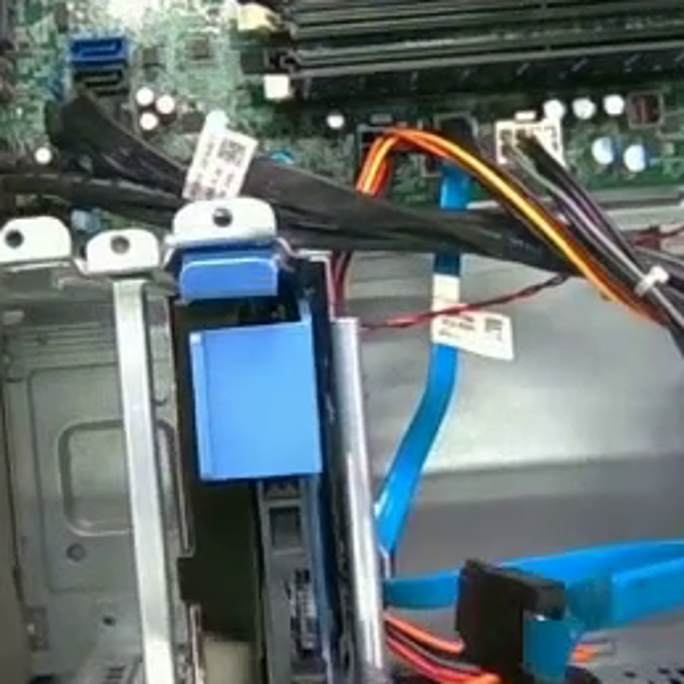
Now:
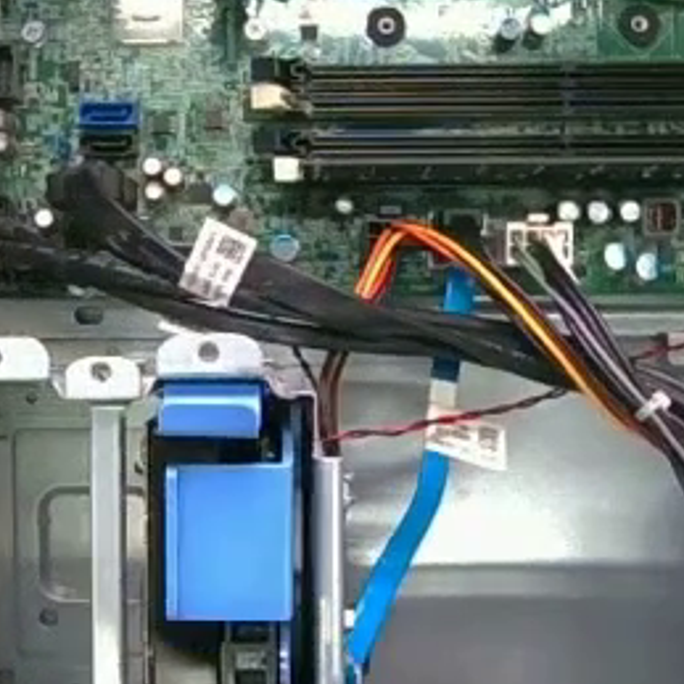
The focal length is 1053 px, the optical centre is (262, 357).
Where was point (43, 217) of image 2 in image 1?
[42, 155]
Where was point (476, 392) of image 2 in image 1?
[478, 285]
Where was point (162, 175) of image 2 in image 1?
[155, 105]
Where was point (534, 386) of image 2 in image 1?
[535, 274]
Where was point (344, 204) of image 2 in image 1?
[336, 120]
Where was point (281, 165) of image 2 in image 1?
[271, 82]
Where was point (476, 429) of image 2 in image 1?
[481, 320]
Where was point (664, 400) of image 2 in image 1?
[661, 274]
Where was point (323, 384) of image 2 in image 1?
[330, 285]
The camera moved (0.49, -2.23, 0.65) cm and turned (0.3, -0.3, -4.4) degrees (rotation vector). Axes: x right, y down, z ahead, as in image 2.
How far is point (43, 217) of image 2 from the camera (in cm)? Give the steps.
Same point in image 1: (42, 155)
Lens distortion: small
Without the rotation = (42, 155) rotated by (-0.3, 0.3, 4.4) degrees = (64, 145)
Disparity in y = 145 - 217 = -72 px
Pixels from centre = 145 - 357 = -212 px
Depth = (focal length * move down - pixels from centre * move ahead) / disparity = (1053 * (-2.23) - (-212) * 0.65) / (-72) = (-2348.19 - (-137.8)) / (-72) = -2210.39 / (-72) = 30.7 cm
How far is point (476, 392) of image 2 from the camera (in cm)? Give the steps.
Same point in image 1: (478, 285)
Lens distortion: small
Without the rotation = (478, 285) rotated by (-0.3, 0.3, 4.4) degrees = (488, 307)
Disparity in y = 307 - 392 = -85 px
Pixels from centre = 307 - 357 = -50 px
Depth = (focal length * move down - pixels from centre * move ahead) / disparity = (1053 * (-2.23) - (-50) * 0.65) / (-85) = (-2348.19 - (-32.5)) / (-85) = -2315.69 / (-85) = 27.2 cm
